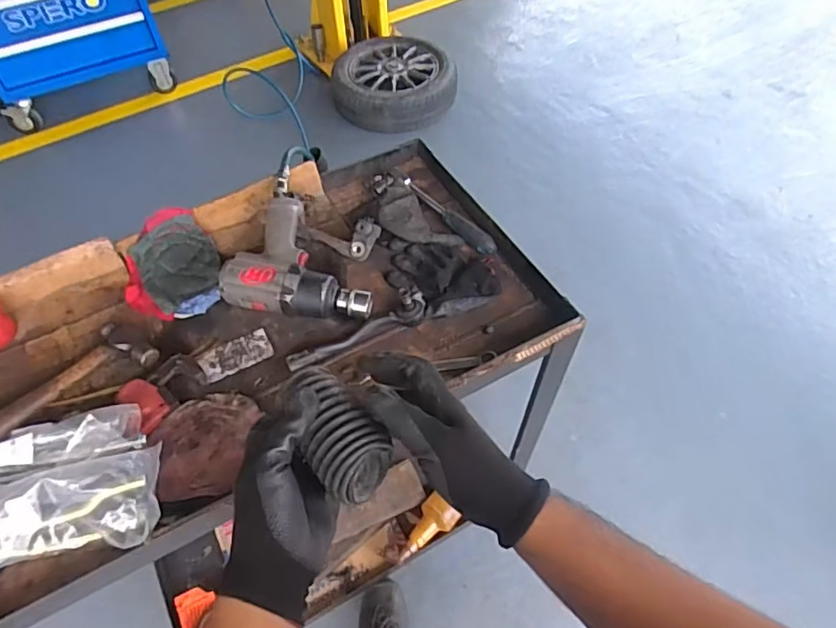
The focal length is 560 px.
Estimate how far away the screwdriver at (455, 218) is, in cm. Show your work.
Opposite edges: (403, 181), (496, 253)
Physical size parallel to the image plane ≈ 18.8 cm
Size in the image = sqrt((496 - 403)^2 + (253 - 181)^2) = 118 px
Distance from the camera = focal length * physical size / size in the image = 560 * 18.8 / 118 = 89.2 cm
